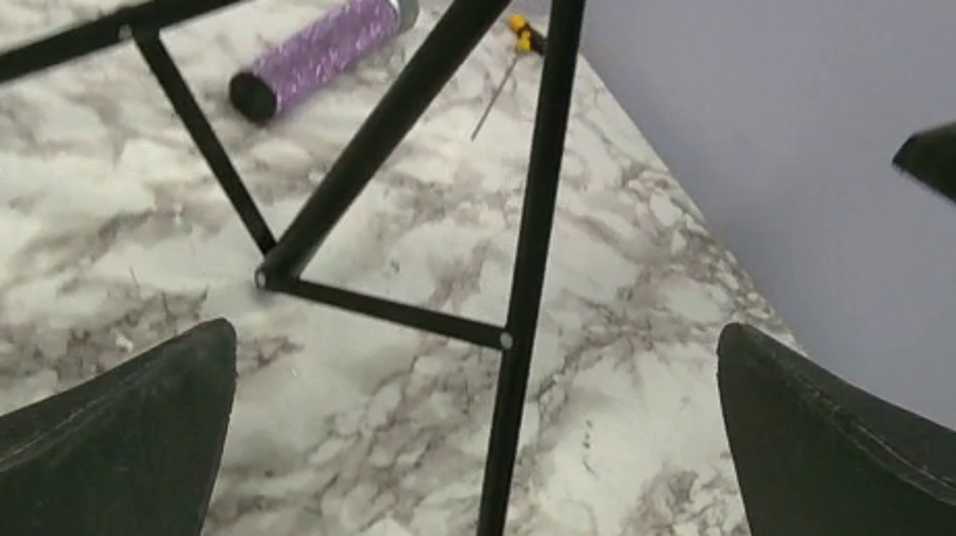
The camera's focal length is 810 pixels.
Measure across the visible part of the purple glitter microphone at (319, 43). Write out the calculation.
Physical span ≈ 3.9 cm
Edges: (308, 27), (339, 73)
Span in the image = √((339 - 308)² + (73 - 27)²) = 55 px
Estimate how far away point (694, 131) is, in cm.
90.9
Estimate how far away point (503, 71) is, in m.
0.802
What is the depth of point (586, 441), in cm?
53.3
